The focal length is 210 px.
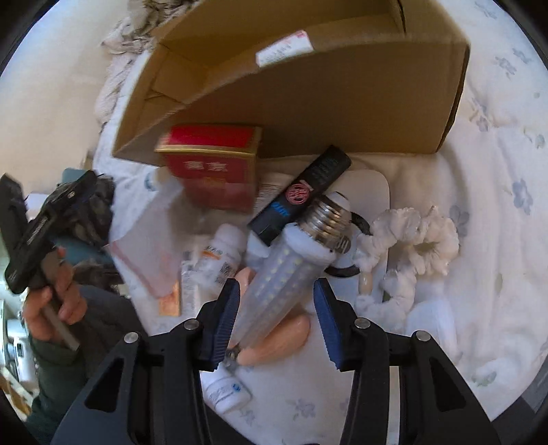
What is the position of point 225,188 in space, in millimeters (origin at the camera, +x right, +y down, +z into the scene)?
(-34, -31, 142)

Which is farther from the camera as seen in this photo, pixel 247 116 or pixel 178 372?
pixel 247 116

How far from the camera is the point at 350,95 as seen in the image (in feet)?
0.220

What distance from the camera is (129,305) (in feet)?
0.963

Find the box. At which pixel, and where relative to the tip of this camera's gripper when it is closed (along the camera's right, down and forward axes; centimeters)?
(343, 89), offset (2.5, -9.2, -6.5)

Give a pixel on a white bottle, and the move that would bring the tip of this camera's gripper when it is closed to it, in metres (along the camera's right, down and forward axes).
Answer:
(223, 253), offset (-0.041, -0.021, 0.032)

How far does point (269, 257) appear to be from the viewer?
12.9 cm

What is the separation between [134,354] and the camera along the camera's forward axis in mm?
51

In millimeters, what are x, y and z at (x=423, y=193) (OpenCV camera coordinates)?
(85, -23, 98)

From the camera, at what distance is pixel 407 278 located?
98 millimetres

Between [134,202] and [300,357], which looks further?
[134,202]

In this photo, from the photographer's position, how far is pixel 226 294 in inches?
3.75

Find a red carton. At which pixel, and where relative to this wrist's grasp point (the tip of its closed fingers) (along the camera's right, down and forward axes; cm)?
(212, 164), offset (-3.6, -7.6, -1.6)

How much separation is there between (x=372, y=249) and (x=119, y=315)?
1.217ft

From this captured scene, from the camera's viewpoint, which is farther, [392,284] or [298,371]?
[298,371]

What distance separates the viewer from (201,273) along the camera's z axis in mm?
156

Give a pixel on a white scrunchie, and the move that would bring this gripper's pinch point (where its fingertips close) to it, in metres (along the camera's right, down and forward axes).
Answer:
(411,240), offset (0.071, -0.033, -0.035)

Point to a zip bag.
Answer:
[151,246]

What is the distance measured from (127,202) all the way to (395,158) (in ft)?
1.523

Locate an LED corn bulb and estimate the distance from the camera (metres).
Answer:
(284,270), 0.121 metres

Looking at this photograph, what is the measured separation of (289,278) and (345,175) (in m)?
0.073

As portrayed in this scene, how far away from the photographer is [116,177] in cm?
44.6

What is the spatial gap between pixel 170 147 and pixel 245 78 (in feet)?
0.199
